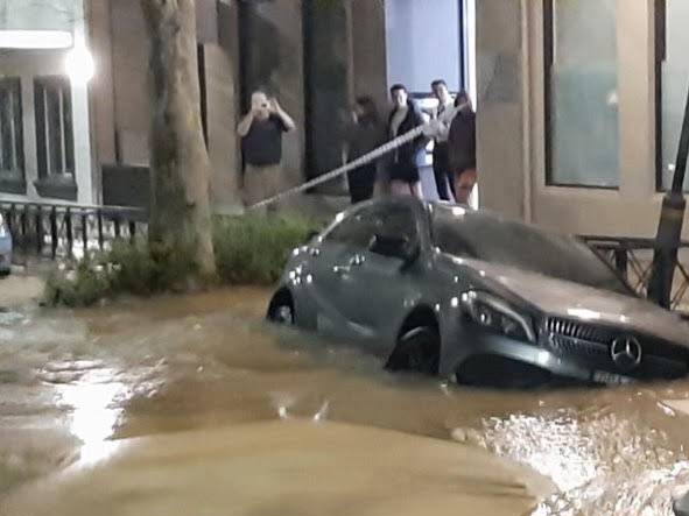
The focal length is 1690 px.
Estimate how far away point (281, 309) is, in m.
14.555
